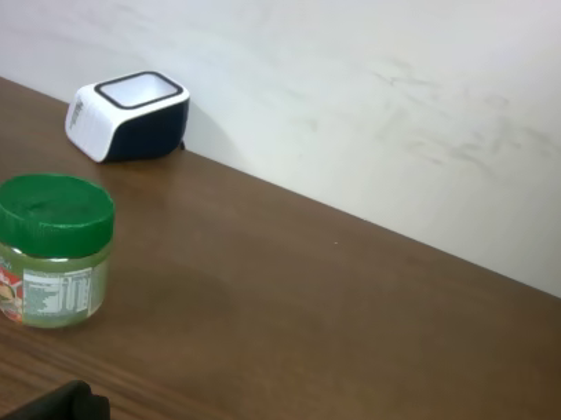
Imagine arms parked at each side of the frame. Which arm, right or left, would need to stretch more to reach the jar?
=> right
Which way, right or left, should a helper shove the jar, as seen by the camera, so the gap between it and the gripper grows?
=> left
